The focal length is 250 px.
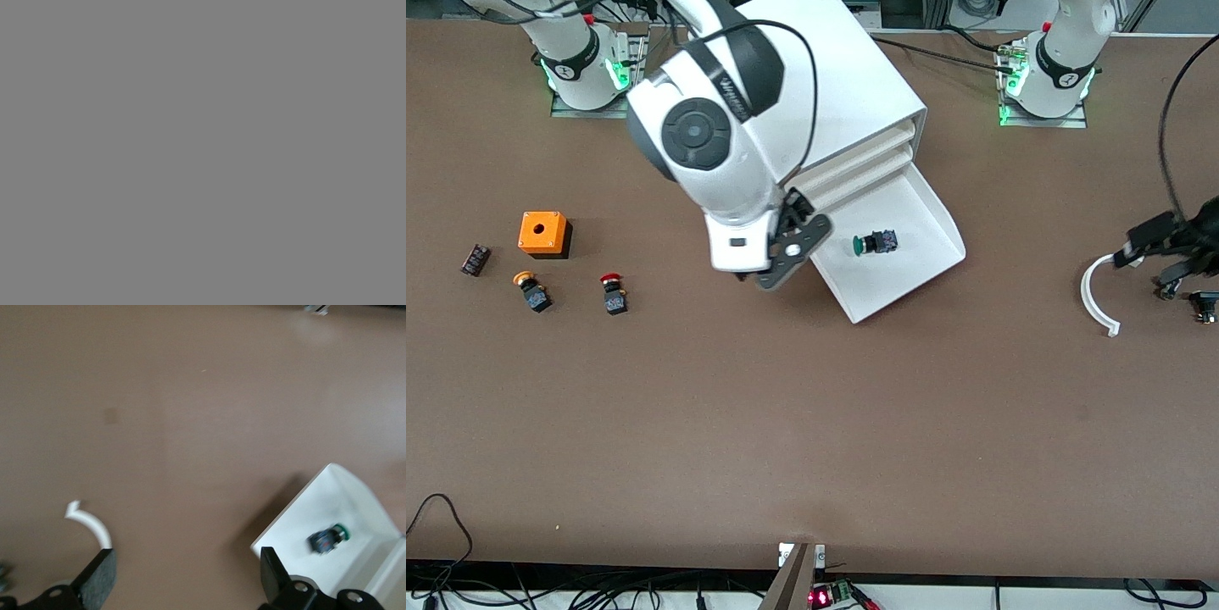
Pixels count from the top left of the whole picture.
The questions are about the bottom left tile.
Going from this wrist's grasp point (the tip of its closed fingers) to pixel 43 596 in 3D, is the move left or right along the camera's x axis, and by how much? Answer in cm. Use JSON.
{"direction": "left", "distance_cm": 5.7}

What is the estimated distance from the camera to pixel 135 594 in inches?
18.10

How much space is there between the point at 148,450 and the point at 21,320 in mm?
298

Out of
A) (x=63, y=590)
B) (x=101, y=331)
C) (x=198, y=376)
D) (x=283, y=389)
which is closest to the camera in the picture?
(x=63, y=590)

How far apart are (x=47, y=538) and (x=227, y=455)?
36.7cm

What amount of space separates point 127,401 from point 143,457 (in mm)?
109

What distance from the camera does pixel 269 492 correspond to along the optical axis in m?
0.571

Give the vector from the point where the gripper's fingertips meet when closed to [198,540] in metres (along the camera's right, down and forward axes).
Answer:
(-0.004, 0.103, 0.342)

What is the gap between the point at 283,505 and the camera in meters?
0.584

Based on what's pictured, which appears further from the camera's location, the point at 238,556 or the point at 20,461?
the point at 238,556

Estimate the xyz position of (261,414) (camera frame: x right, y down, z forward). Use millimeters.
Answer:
(131, -107, 569)

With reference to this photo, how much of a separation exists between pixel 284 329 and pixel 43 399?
0.554 metres

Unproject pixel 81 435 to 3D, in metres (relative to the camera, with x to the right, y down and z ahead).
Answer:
(-0.220, -0.045, 0.436)

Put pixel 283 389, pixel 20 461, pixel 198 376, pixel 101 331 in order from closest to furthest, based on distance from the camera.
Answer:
pixel 20 461, pixel 101 331, pixel 198 376, pixel 283 389

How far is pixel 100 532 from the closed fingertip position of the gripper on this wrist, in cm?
33.5

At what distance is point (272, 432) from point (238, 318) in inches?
10.65

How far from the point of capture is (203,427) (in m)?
0.518

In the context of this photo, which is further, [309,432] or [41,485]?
[309,432]

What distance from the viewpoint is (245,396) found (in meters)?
0.556

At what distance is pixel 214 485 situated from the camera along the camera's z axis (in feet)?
1.717

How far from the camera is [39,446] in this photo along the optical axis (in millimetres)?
412

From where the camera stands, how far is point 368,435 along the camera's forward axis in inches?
27.35

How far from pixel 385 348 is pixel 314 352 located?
0.281 m

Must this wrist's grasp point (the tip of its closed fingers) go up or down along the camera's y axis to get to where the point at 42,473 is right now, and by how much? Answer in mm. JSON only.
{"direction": "up", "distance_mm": 41}

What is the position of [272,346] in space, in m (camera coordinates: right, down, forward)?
(0.162, -0.274, 0.586)

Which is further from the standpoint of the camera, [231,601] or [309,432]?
[309,432]

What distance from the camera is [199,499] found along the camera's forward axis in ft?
1.674
